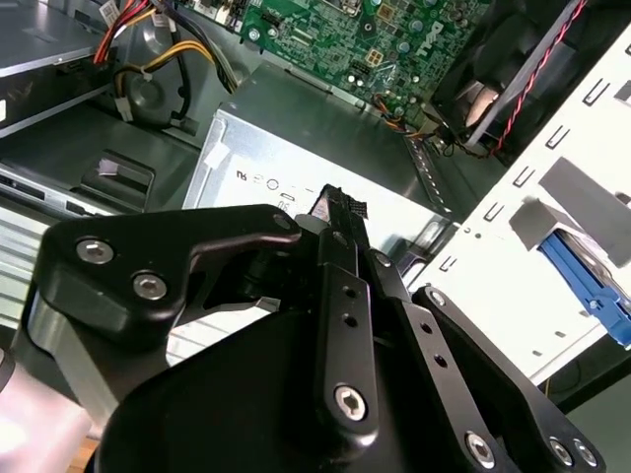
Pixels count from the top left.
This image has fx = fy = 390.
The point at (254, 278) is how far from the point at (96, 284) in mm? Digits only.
46
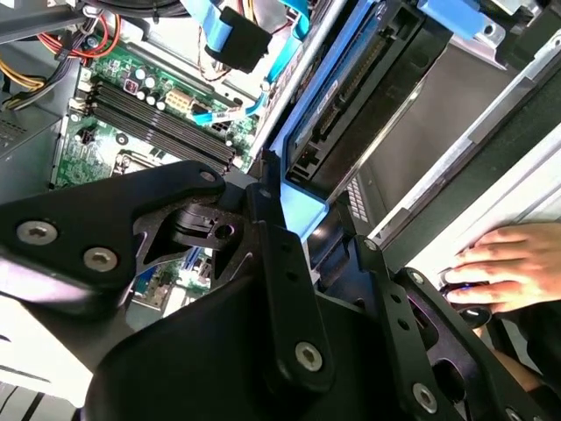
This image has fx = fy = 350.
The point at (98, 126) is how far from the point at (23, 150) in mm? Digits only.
65
